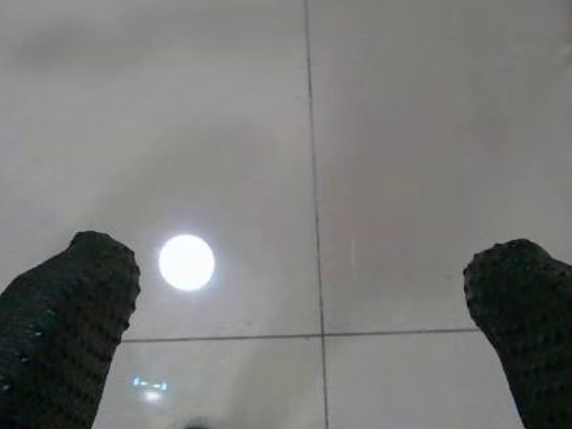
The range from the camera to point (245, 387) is 0.65 m.
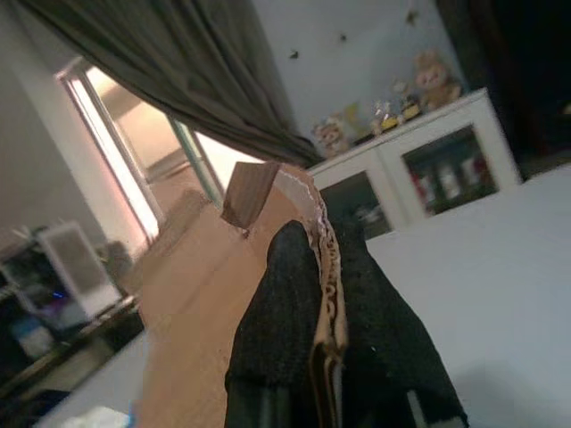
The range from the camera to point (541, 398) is 0.27 m.
